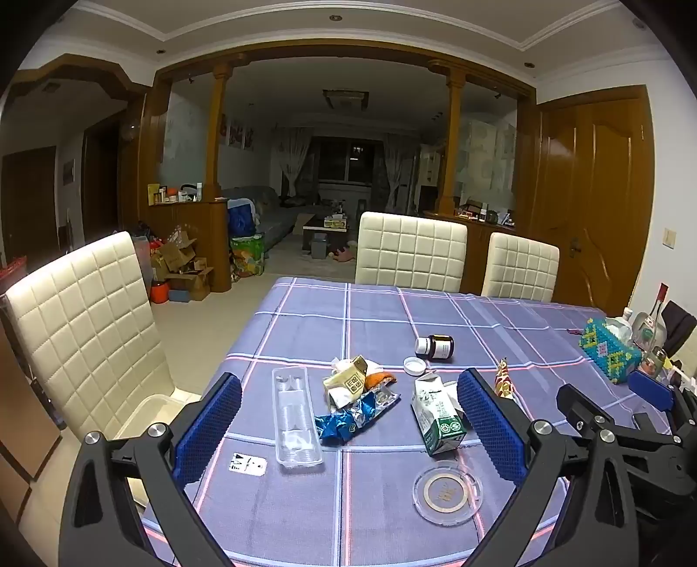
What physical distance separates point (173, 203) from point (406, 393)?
2.529 meters

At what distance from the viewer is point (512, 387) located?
1.321 ft

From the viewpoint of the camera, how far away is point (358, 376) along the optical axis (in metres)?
0.371

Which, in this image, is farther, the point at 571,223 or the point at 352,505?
the point at 571,223

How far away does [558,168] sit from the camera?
1.405 m

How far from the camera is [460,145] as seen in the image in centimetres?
214.7

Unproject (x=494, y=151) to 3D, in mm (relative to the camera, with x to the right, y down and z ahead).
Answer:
(1431, -1422, 2065)

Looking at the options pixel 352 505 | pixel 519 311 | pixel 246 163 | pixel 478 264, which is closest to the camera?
pixel 352 505

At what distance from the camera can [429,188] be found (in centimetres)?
421.0

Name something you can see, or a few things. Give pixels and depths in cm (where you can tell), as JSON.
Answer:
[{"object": "green-and-white milk carton", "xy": [438, 415], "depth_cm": 29.2}, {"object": "clear plastic tray", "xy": [296, 419]}, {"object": "blue plaid cloth", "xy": [384, 314], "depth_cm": 62.8}]

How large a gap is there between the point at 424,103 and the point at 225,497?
175.19 inches

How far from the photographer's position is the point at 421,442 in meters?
0.307

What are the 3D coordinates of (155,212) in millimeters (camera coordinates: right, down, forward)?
(-1846, -801, 1981)

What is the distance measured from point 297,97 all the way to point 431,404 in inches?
181.34

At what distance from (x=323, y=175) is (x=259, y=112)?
6.158ft

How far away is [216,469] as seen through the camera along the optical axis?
9.23 inches

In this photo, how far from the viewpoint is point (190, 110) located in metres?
1.946

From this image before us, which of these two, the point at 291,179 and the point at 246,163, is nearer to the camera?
the point at 246,163
